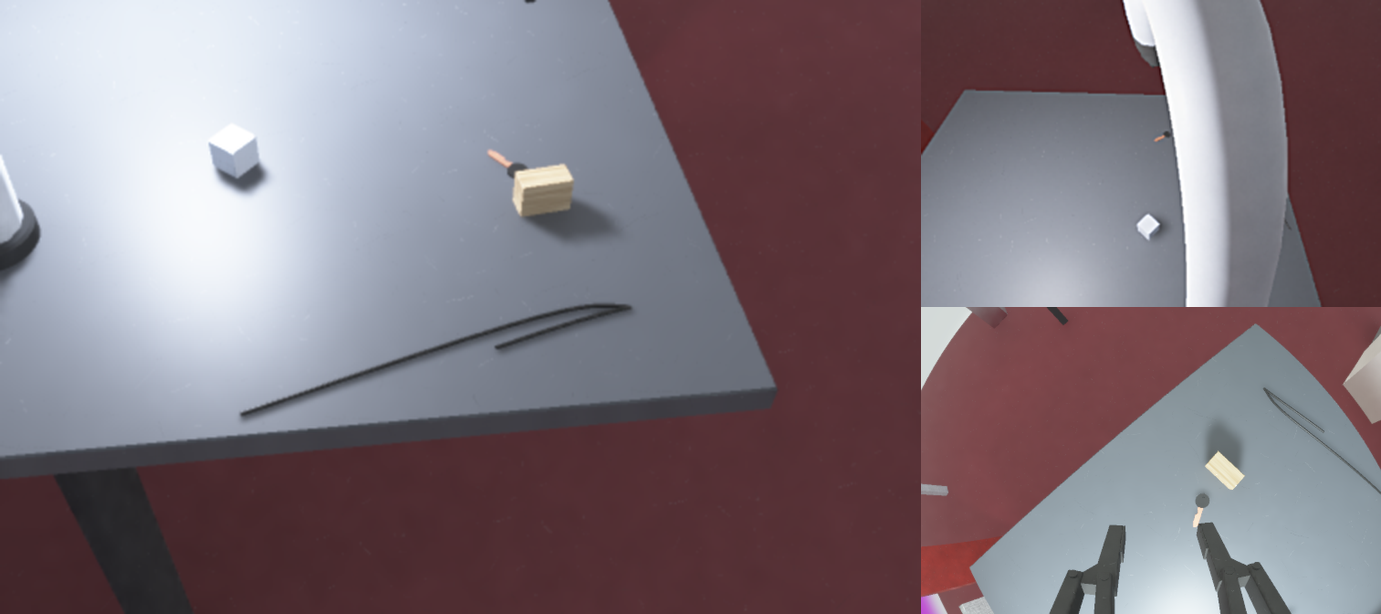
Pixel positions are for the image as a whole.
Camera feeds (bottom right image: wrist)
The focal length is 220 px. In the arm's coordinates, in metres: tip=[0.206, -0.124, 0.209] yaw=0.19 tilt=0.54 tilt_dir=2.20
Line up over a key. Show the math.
Key: at (1200, 505)
Where the gripper would land: (1184, 501)
Offset right in the picture ≈ 0.024 m
Offset up in the picture ≈ -0.008 m
Picture right, in the arm's axes = (cos(yaw), sin(yaw)) = (cos(0.19), sin(0.19)) = (0.982, 0.189)
Picture up, in the arm's axes = (-sin(yaw), cos(yaw)) = (-0.189, 0.982)
Move = offset right × picture right + offset up × picture up = 0.024 × (0.982, 0.189) + (-0.008) × (-0.189, 0.982) = (0.025, -0.003) m
Target = tip + move = (0.206, -0.124) + (0.025, -0.003) = (0.231, -0.127) m
Length of the move = √(0.025² + (-0.003)²) = 0.025 m
Lined up already (within 0.02 m)? 0.025 ≥ 0.02, so no
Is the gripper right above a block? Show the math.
Block: at (1224, 471)
Where the gripper would land: (1184, 501)
Offset right in the picture ≈ 0.058 m
Offset up in the picture ≈ 0.043 m
Picture right, in the arm's axes = (cos(yaw), sin(yaw)) = (cos(0.19), sin(0.19)) = (0.982, 0.189)
Picture up, in the arm's axes = (-sin(yaw), cos(yaw)) = (-0.189, 0.982)
Move = offset right × picture right + offset up × picture up = 0.058 × (0.982, 0.189) + 0.043 × (-0.189, 0.982) = (0.049, 0.053) m
Target = tip + move = (0.206, -0.124) + (0.049, 0.053) = (0.255, -0.071) m
Length of the move = √(0.049² + 0.053²) = 0.072 m
Lined up (within 0.02 m)? 0.072 ≥ 0.02, so no
